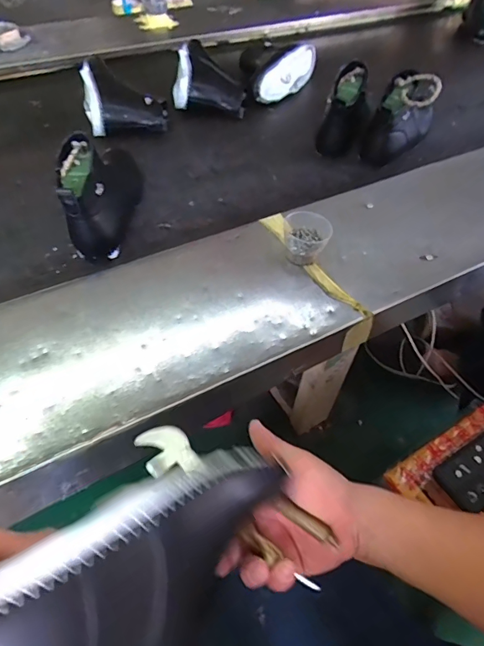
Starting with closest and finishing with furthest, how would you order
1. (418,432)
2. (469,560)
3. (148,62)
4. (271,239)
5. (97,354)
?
(469,560) < (97,354) < (271,239) < (148,62) < (418,432)

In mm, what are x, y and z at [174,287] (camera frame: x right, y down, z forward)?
(-86, -45, 567)

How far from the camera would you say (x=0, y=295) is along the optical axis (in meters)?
0.607

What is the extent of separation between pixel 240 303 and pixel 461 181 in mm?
386

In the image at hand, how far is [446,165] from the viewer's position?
2.114 ft

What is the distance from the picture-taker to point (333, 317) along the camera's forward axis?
554 millimetres

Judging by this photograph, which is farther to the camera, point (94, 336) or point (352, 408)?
point (352, 408)

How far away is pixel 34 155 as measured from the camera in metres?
0.793

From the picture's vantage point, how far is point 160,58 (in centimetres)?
111.4

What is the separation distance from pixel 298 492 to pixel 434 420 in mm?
1026

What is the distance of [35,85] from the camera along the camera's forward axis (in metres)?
0.978

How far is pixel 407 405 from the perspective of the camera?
126.8 centimetres

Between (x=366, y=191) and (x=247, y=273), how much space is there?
0.254m

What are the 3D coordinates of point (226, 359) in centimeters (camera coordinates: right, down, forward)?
(-1.8, 4.2, 50.8)

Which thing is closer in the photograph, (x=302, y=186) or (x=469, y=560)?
(x=469, y=560)

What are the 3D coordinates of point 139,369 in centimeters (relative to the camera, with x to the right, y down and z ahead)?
(-11.5, 5.3, 50.0)

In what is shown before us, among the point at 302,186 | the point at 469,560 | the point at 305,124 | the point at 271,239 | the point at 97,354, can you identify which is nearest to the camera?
the point at 469,560

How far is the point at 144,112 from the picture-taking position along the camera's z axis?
0.832m

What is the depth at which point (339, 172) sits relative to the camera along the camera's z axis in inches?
32.82

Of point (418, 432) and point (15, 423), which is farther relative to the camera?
point (418, 432)

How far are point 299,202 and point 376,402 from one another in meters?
0.727

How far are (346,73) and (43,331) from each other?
0.677m

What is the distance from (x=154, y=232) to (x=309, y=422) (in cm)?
70.8
